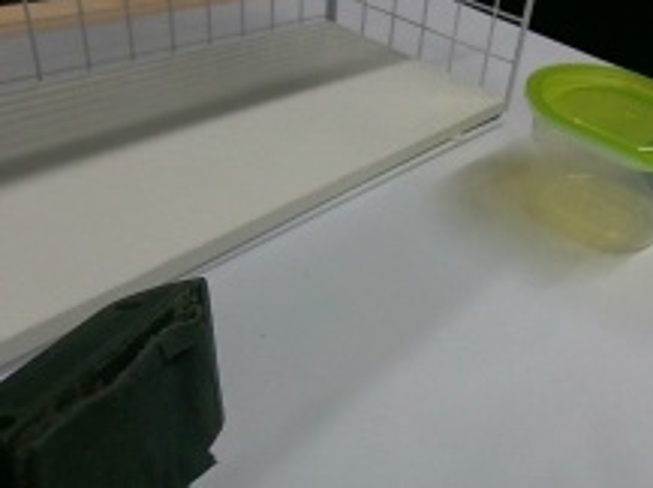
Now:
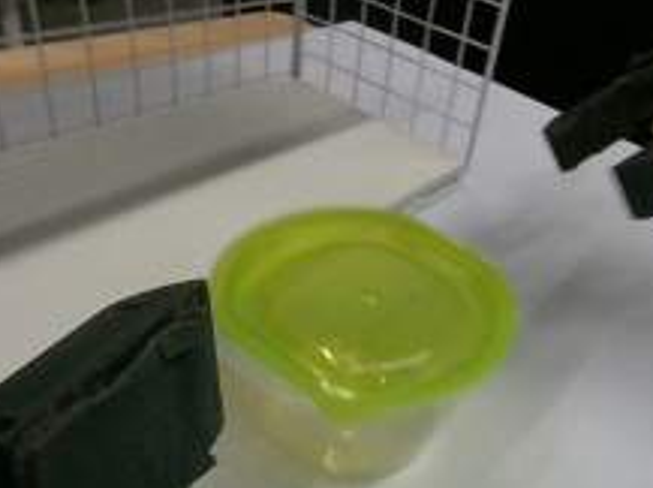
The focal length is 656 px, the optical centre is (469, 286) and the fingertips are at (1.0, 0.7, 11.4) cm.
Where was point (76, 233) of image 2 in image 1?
[110, 152]
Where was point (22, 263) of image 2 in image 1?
[56, 177]
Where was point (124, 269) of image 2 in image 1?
[158, 187]
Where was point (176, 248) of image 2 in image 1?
[210, 169]
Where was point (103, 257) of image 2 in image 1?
[137, 175]
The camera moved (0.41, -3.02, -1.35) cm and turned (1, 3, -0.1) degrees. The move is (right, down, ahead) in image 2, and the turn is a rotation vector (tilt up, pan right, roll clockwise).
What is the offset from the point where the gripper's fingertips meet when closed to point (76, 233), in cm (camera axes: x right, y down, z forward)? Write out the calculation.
Match in image 1: (110, 152)
Lens distortion: small
Corrected for the turn = (110, 152) rotated by (-1, -3, 0.1) degrees = (66, 159)
Parallax in y = 159 - 233 = -74 px
Pixels from centre = 159 - 286 = -127 px
Depth = (focal length * move down - pixels from centre * move ahead) / parallax = (656 * (-3.02) - (-127) * (-1.35)) / (-74) = (-1981.12 - 171.45) / (-74) = -2152.57 / (-74) = 29.1 cm
Right of the camera: about -17.6 cm
Down from the camera: about -2.4 cm
From the fingertips = (right, down, depth) - fingertips = (-17.6, -2.4, 29.1) - (1.0, 0.7, 11.4) = (-18.6, -3.1, 17.7) cm
Would the fingertips close on that exact spot? no
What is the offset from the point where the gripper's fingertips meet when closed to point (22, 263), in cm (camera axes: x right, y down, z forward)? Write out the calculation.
Match in image 1: (56, 177)
Lens distortion: small
Corrected for the turn = (56, 177) rotated by (-1, -3, 0.1) degrees = (8, 184)
Parallax in y = 184 - 263 = -79 px
Pixels from centre = 184 - 286 = -102 px
Depth = (focal length * move down - pixels from centre * move ahead) / parallax = (656 * (-3.02) - (-102) * (-1.35)) / (-79) = (-1981.12 - 137.7) / (-79) = -2118.82 / (-79) = 26.8 cm
Right of the camera: about -18.5 cm
Down from the camera: about -1.0 cm
From the fingertips = (right, down, depth) - fingertips = (-18.5, -1.0, 26.8) - (1.0, 0.7, 11.4) = (-19.5, -1.7, 15.4) cm
Would the fingertips close on that exact spot? no
